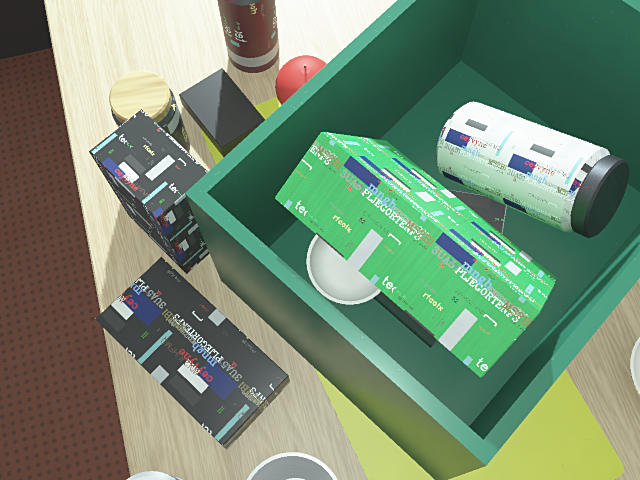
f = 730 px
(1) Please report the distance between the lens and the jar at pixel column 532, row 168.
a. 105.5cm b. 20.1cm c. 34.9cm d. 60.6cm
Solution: d
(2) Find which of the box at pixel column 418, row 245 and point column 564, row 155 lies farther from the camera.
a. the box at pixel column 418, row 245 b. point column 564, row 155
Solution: b
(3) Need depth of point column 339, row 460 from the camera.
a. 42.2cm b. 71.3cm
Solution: b
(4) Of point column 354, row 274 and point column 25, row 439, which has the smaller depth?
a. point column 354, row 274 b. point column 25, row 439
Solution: a
